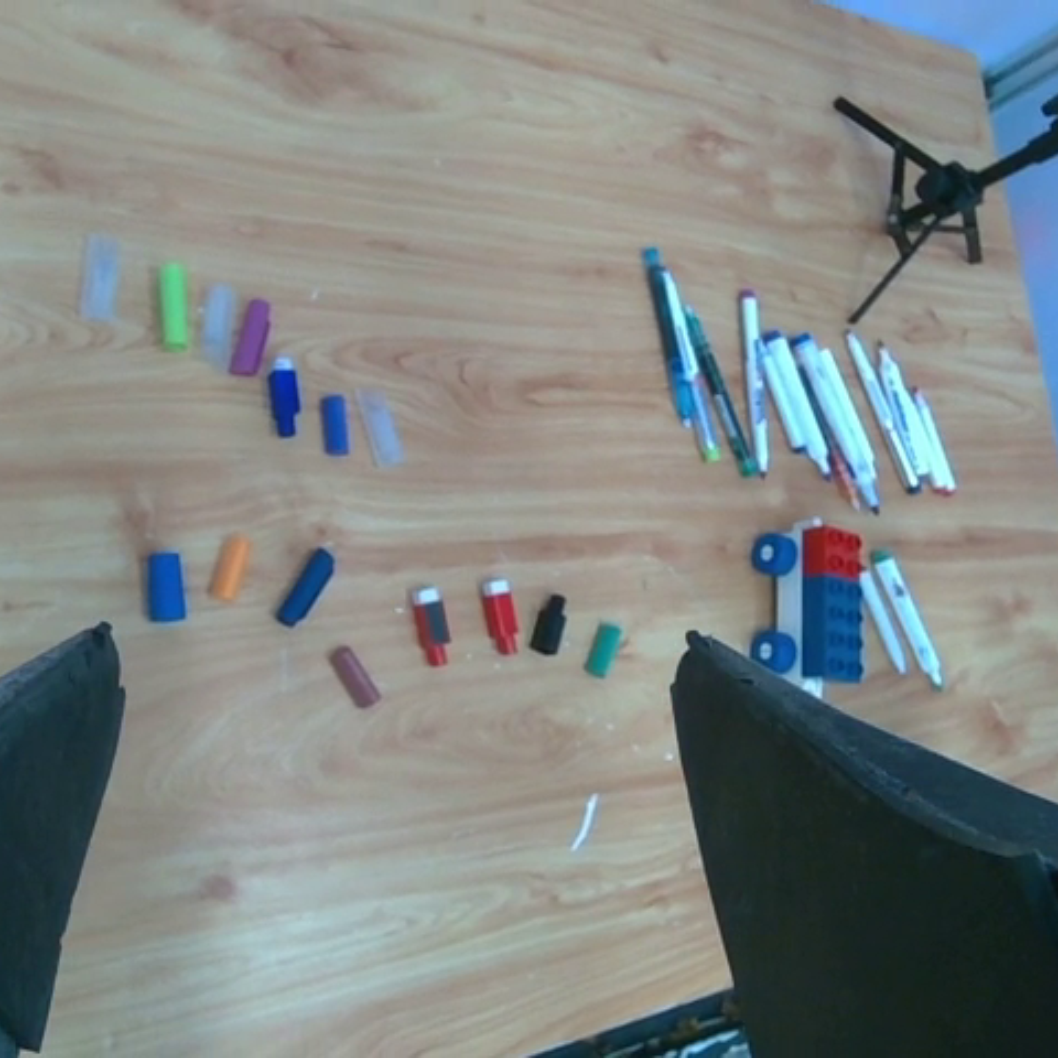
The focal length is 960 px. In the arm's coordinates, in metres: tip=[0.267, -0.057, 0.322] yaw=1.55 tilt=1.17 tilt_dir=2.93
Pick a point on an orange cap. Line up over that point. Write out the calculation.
Orange cap: at (230, 567)
Spot straight below the gripper: (101, 724)
Error right in the picture ≈ 0.052 m
Error up in the picture ≈ 0.076 m
Picture right, in the arm's axes = (cos(yaw), sin(yaw)) = (cos(1.55), sin(1.55)) = (0.021, 1.000)
Picture up, in the arm's axes = (-sin(yaw), cos(yaw)) = (-1.000, 0.021)
Move = error right × picture right + error up × picture up = 0.052 × (0.021, 1.000) + 0.076 × (-1.000, 0.021) = (-0.075, 0.054) m
Goal = tip + move = (0.267, -0.057) + (-0.075, 0.054) = (0.192, -0.003) m
Length of the move = √((-0.075)² + 0.054²) = 0.092 m
Lined up to begin with (within 0.02 m)? 0.092 ≥ 0.02, so no
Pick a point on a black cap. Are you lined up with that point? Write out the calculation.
Black cap: at (549, 627)
Spot straight below the gripper: (101, 724)
Error right in the picture ≈ 0.235 m
Error up in the picture ≈ 0.061 m
Picture right, in the arm's axes = (cos(yaw), sin(yaw)) = (cos(1.55), sin(1.55)) = (0.021, 1.000)
Picture up, in the arm's axes = (-sin(yaw), cos(yaw)) = (-1.000, 0.021)
Move = error right × picture right + error up × picture up = 0.235 × (0.021, 1.000) + 0.061 × (-1.000, 0.021) = (-0.056, 0.236) m
Goal = tip + move = (0.267, -0.057) + (-0.056, 0.236) = (0.211, 0.179) m
Length of the move = √((-0.056)² + 0.236²) = 0.243 m
Lined up (within 0.02 m)? 0.243 ≥ 0.02, so no
